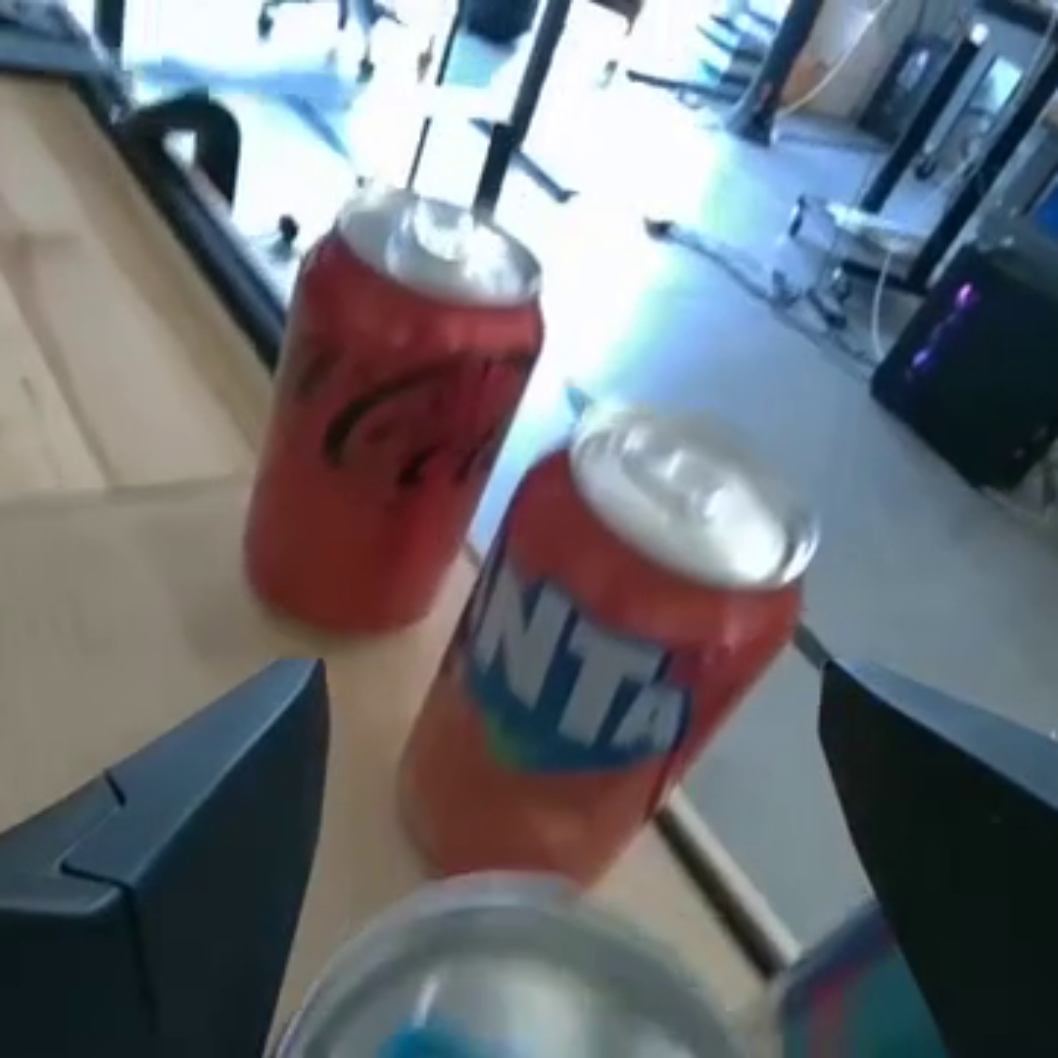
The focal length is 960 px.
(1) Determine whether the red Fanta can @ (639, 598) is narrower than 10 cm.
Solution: yes
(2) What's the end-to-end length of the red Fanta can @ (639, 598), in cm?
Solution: 11.1 cm
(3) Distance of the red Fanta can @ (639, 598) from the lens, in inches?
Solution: 7.0 in
